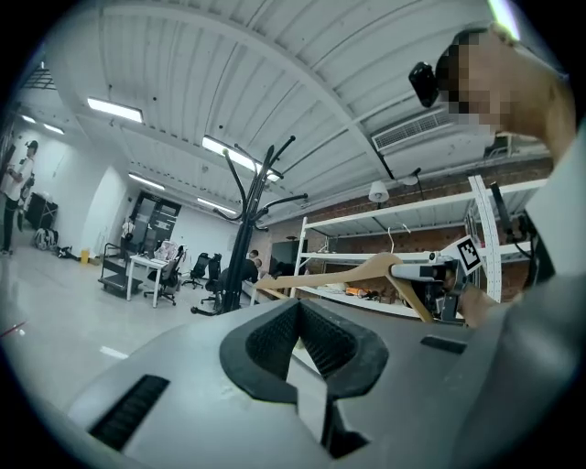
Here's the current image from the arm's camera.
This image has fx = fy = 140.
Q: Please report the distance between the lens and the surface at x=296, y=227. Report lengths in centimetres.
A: 337.2cm
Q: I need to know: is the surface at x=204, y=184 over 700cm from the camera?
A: no
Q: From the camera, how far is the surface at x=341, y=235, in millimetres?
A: 2215mm
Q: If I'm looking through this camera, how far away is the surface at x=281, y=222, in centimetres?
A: 397.5cm
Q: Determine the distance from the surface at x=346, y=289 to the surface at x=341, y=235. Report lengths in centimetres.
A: 91.9cm
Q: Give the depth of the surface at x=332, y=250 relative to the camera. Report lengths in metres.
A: 2.279m
